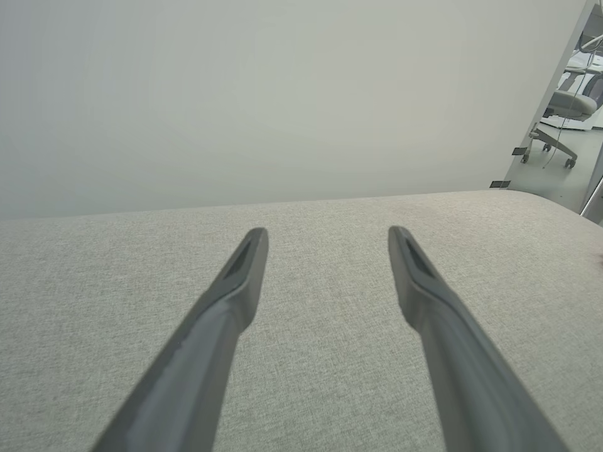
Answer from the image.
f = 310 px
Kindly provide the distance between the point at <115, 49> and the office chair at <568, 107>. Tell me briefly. 234.2cm or so.
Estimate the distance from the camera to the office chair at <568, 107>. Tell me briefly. 172.2cm from the camera.
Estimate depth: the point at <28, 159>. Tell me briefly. Roughly 51.7cm.
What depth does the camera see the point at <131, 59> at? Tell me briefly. 46.4cm.
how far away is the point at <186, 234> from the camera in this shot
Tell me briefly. About 32.8cm.
